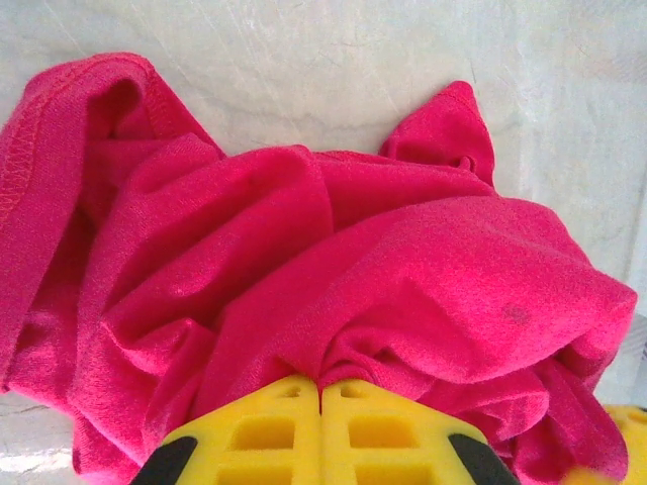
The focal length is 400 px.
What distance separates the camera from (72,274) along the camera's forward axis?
121 mm

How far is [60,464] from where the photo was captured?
136mm

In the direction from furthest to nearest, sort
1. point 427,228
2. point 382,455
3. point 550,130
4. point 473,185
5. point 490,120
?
point 550,130, point 490,120, point 473,185, point 427,228, point 382,455

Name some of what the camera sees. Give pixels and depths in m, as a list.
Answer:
- t-shirt (304, 263): 0.114 m

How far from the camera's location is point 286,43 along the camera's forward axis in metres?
0.166

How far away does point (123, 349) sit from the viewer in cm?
11.1

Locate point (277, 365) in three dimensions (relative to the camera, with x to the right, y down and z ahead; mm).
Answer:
(-9, 28, 91)

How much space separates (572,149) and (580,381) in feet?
0.840

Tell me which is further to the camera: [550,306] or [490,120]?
[490,120]

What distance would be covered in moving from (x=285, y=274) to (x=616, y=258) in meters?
0.504

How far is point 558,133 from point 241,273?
32.2cm

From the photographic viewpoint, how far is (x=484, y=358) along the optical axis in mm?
117

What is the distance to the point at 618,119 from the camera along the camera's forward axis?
0.405 meters

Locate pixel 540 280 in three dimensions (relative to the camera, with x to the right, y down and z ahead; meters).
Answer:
(0.068, 0.011, 0.120)

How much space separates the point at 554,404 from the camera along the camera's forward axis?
0.541 ft

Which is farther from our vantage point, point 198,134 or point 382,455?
point 198,134

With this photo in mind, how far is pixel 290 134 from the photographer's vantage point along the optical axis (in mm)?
174

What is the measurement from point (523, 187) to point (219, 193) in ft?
0.870
